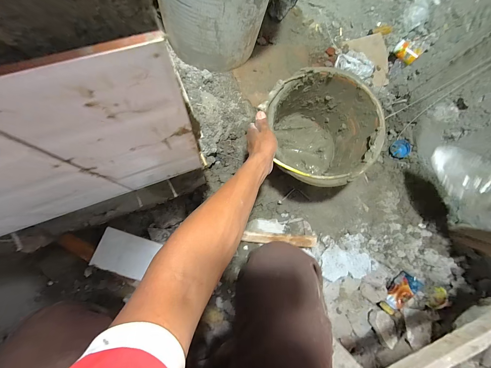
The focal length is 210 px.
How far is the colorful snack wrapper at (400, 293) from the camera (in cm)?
64.5
